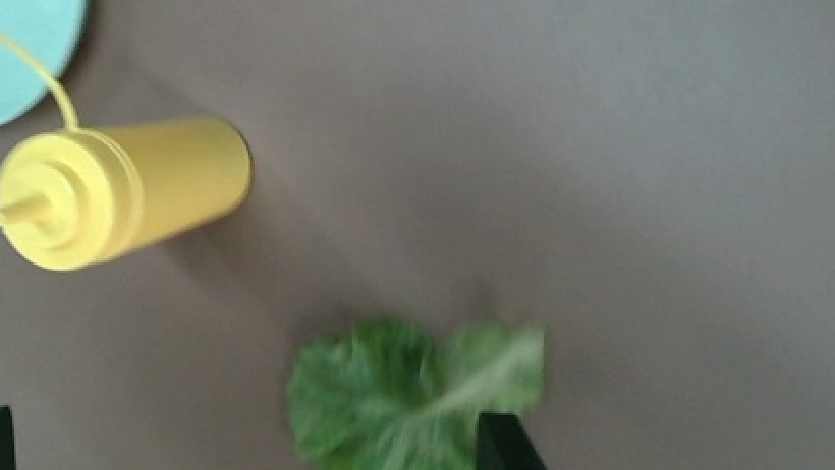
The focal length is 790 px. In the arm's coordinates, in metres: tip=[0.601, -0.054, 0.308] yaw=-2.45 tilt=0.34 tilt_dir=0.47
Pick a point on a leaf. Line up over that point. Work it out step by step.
Leaf: at (387, 403)
Spot straight below the gripper: (455, 222)
Error right in the image ≈ -0.037 m
Error up in the image ≈ -0.104 m
Image right, in the arm's axes = (cos(yaw), sin(yaw)) = (cos(-2.45), sin(-2.45)) = (-0.770, -0.638)
Image up, in the arm's axes = (-sin(yaw), cos(yaw)) = (0.638, -0.770)
Move = error right × image right + error up × image up = -0.037 × (-0.770, -0.638) + (-0.104) × (0.638, -0.770) = (-0.038, 0.104) m
New position = tip + move = (0.601, -0.054) + (-0.038, 0.104) = (0.563, 0.050) m
Distance to move = √((-0.038)² + 0.104²) = 0.111 m
Lined up already (within 0.02 m)? 0.111 ≥ 0.02, so no
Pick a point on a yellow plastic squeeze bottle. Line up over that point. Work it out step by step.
Yellow plastic squeeze bottle: at (84, 196)
Spot straight below the gripper: (455, 222)
Error right in the image ≈ -0.138 m
Error up in the image ≈ 0.031 m
Image right, in the arm's axes = (cos(yaw), sin(yaw)) = (cos(-2.45), sin(-2.45)) = (-0.770, -0.638)
Image up, in the arm's axes = (-sin(yaw), cos(yaw)) = (0.638, -0.770)
Move = error right × image right + error up × image up = -0.138 × (-0.770, -0.638) + 0.031 × (0.638, -0.770) = (0.126, 0.064) m
New position = tip + move = (0.601, -0.054) + (0.126, 0.064) = (0.727, 0.010) m
Distance to move = √(0.126² + 0.064²) = 0.141 m
Lined up already (within 0.02 m)? 0.141 ≥ 0.02, so no
